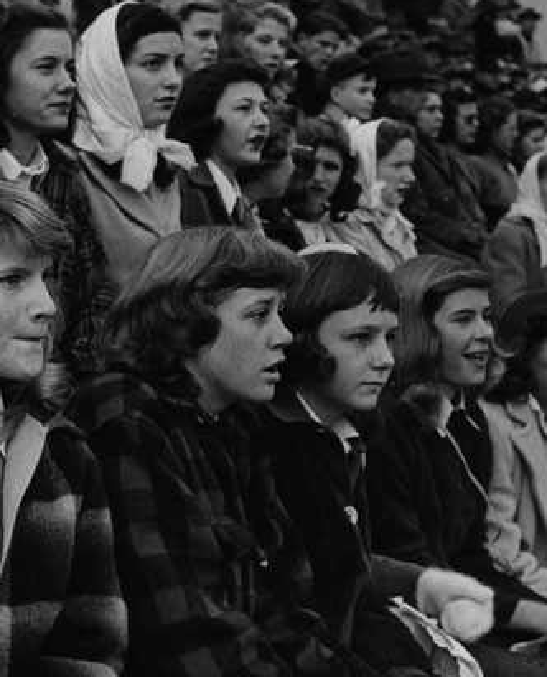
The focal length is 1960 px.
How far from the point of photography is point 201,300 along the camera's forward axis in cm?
377

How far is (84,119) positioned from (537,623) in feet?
7.12

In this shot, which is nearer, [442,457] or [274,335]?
[274,335]

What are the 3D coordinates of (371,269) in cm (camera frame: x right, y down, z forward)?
(21, -15, 428)

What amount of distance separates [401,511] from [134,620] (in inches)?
56.5

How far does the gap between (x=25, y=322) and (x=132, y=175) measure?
267 cm

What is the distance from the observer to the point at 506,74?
1727cm

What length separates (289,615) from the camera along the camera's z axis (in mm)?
3737

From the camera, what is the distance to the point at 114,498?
353 cm

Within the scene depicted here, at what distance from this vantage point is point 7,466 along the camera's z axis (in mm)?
3151

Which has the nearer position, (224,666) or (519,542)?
(224,666)

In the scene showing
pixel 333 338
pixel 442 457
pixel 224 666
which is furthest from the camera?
pixel 442 457

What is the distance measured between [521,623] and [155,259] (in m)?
1.55

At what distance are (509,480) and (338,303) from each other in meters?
1.33

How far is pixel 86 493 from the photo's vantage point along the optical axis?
324cm

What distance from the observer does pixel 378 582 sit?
4435 millimetres

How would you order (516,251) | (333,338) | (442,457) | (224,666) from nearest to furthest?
(224,666) < (333,338) < (442,457) < (516,251)

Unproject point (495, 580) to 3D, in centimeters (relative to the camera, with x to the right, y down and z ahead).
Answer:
(57, 62, 507)

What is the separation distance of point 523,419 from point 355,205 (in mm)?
3321

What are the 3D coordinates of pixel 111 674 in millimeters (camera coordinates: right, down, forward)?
(-263, 545, 3161)

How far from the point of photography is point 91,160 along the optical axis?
580cm

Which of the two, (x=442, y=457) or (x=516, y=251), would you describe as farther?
(x=516, y=251)

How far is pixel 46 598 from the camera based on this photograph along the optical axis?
123 inches
